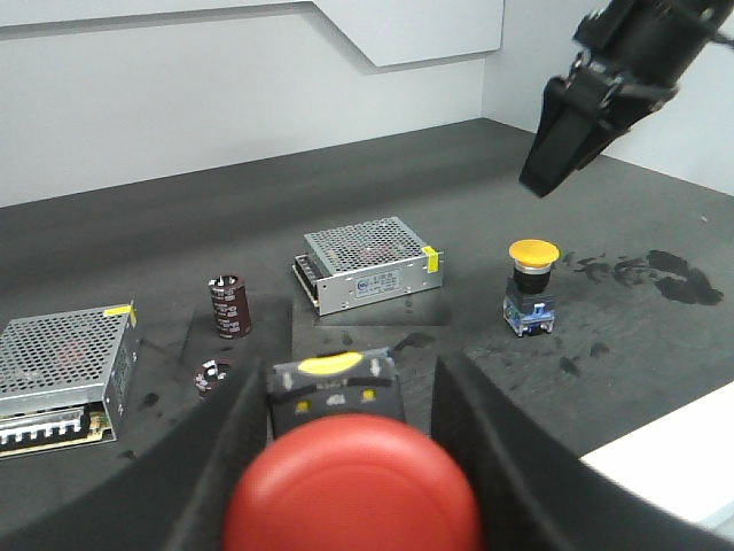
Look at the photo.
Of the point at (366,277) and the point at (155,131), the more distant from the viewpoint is the point at (155,131).
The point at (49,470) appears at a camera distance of 38.7cm.
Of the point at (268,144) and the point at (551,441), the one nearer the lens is the point at (551,441).
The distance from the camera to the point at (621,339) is 47.9cm.
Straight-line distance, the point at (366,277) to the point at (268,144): 51.2cm.
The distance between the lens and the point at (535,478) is 7.4cm.
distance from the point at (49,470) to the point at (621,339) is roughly 44.6cm
